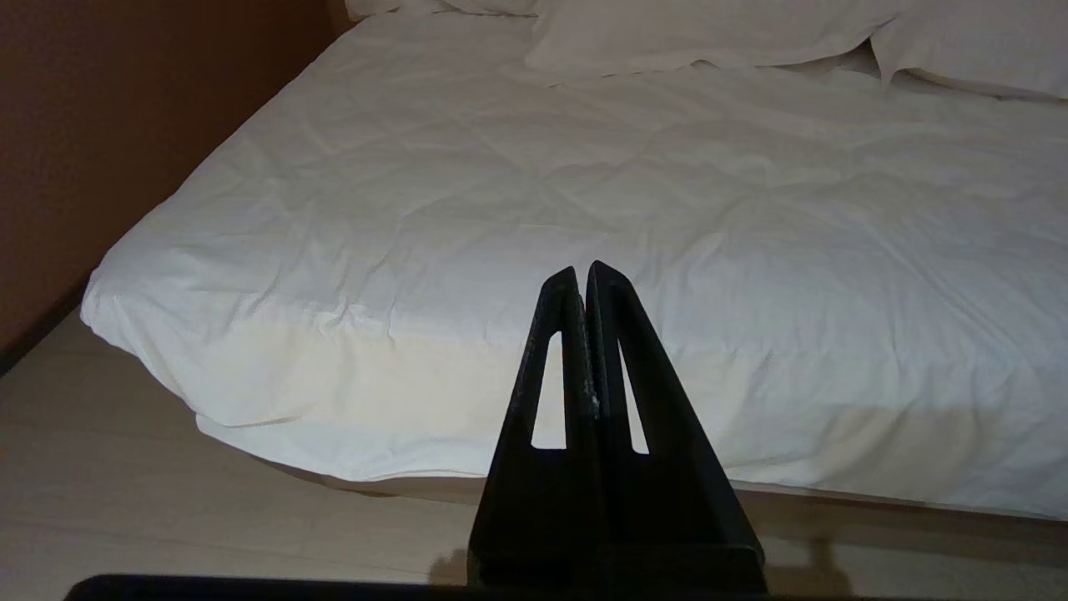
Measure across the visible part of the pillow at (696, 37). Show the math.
Physical size: about 58.0 cm
Opposite edges: (535, 37), (866, 37)
Size in pixels = 866 - 535 = 331 px
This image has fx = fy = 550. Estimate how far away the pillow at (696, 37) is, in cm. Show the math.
Depth = focal length * physical size / size in pixels = 550 * 58.0 / 331 = 96.4 cm
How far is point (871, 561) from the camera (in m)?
0.88
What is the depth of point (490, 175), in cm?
72.9
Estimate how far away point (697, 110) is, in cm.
85.8
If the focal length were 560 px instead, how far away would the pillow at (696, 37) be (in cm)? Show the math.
Depth = focal length * physical size / size in pixels = 560 * 58.0 / 331 = 98.1 cm
